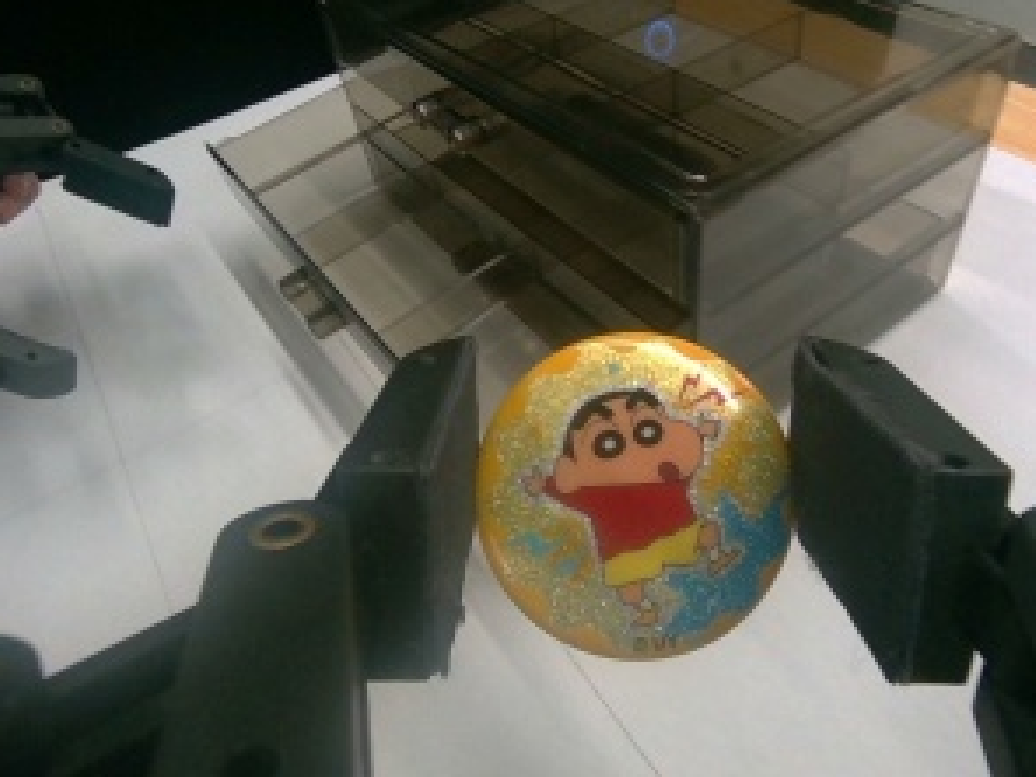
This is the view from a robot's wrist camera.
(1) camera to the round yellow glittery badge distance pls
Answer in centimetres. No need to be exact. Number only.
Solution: 9
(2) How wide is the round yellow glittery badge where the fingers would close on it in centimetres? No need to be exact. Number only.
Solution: 4
